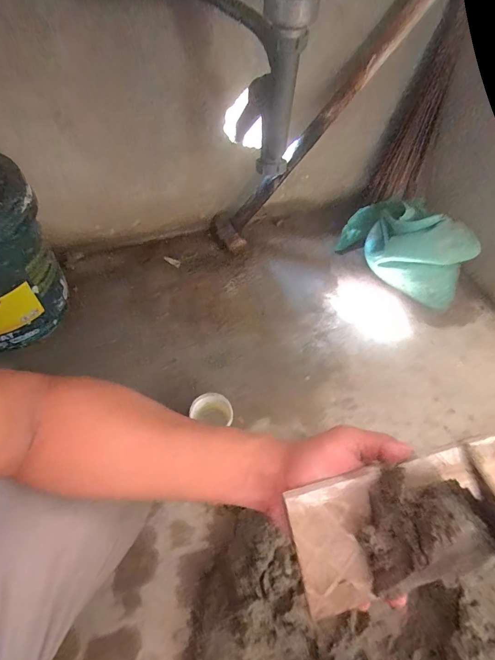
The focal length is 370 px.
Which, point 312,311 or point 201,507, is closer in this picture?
point 201,507

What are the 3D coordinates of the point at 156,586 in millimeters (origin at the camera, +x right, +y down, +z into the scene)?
(-145, 410, 591)

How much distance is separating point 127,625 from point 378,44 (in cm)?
114.1

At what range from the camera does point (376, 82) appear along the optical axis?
0.882 metres

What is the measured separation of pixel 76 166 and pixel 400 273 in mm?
852

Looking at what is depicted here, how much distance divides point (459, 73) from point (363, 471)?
97.6 cm

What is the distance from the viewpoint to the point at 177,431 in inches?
12.33

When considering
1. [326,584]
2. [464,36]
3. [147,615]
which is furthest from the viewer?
[464,36]

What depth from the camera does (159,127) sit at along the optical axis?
31.86 inches

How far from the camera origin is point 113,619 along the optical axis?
22.31 inches

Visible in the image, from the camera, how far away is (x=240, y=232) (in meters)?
1.012

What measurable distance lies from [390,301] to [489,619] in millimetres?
636

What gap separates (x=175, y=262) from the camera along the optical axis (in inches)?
40.18

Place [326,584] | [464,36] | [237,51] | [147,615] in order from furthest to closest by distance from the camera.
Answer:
[464,36], [237,51], [147,615], [326,584]

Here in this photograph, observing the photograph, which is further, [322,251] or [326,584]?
[322,251]

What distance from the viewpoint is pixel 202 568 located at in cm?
60.4

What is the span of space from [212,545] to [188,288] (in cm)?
60.9

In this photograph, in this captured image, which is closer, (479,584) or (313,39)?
(479,584)

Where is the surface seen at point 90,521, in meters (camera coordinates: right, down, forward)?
(-0.147, 0.180, 0.345)

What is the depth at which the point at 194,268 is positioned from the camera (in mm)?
1024

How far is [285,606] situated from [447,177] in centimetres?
101.1

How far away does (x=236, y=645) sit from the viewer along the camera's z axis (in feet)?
1.630

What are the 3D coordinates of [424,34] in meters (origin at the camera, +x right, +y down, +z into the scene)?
(0.397, -0.661, 0.813)
